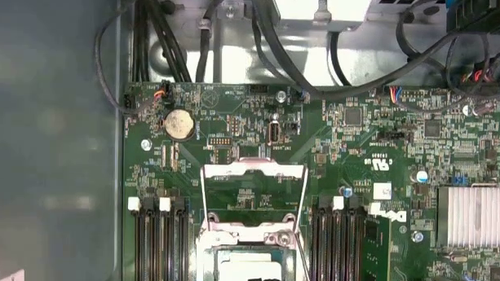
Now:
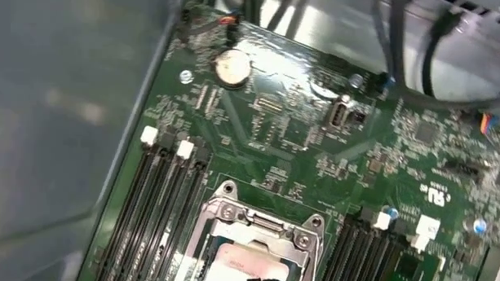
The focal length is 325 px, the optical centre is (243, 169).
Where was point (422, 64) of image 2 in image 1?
[331, 61]
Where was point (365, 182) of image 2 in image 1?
[318, 174]
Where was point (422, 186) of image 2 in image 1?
[365, 160]
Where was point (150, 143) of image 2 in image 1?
[137, 209]
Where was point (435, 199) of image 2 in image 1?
[380, 166]
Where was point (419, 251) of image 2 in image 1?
[375, 216]
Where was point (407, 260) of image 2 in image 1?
[369, 226]
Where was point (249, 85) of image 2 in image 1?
[197, 132]
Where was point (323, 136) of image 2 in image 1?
[270, 150]
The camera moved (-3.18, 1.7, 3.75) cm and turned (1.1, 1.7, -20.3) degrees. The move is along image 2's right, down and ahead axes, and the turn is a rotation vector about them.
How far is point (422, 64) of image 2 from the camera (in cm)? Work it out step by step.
Same point in image 1: (331, 61)
Lens distortion: small
Corrected for the turn = (331, 61) rotated by (-1.1, -1.7, 20.3) degrees = (351, 104)
Parallax in x = 351 - 422 = -71 px
Pixels from centre = 351 - 243 = 108 px
Depth = (focal length · move right - pixels from centre · move ahead) / parallax = (325 · (-3.18) - 108 · 3.75) / (-71) = (-1033.5 - 405) / (-71) = -1438.5 / (-71) = 20.3 cm
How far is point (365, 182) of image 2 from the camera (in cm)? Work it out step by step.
Same point in image 1: (318, 174)
Lens distortion: small
Corrected for the turn = (318, 174) rotated by (-1.1, -1.7, 20.3) degrees = (301, 204)
Parallax in x = 301 - 365 = -64 px
Pixels from centre = 301 - 243 = 58 px
Depth = (focal length · move right - pixels from centre · move ahead) / parallax = (325 · (-3.18) - 58 · 3.75) / (-64) = (-1033.5 - 217.5) / (-64) = -1251 / (-64) = 19.5 cm
